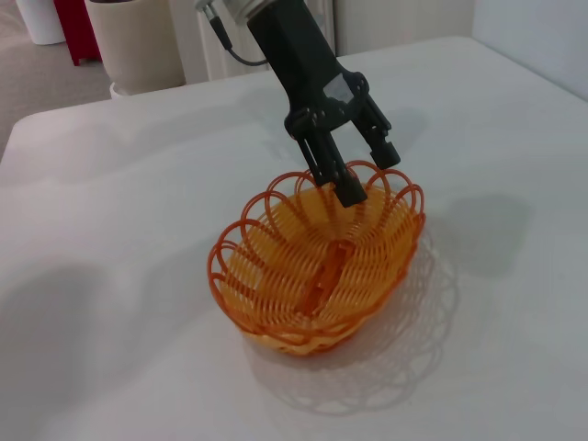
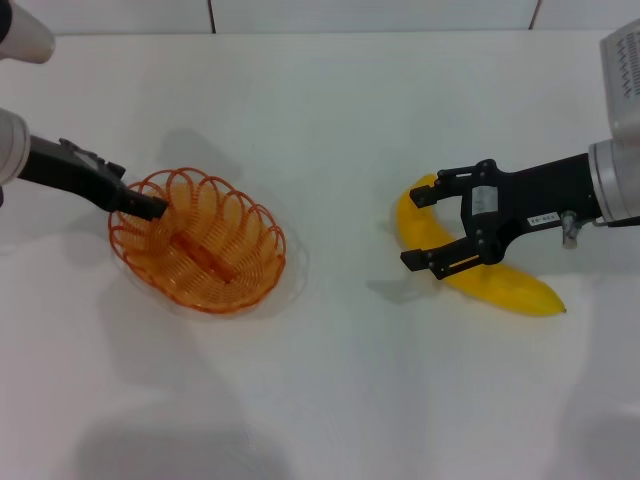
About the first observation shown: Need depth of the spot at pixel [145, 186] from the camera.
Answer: About 50.5 centimeters
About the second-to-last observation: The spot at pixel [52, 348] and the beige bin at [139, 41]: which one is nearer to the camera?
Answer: The spot at pixel [52, 348]
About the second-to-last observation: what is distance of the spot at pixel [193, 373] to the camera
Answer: About 32.4 centimeters
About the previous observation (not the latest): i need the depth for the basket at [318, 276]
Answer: About 37.7 centimeters
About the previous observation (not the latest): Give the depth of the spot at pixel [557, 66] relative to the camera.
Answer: About 59.4 centimeters
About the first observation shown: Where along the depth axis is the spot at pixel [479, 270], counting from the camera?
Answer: About 37.2 centimeters
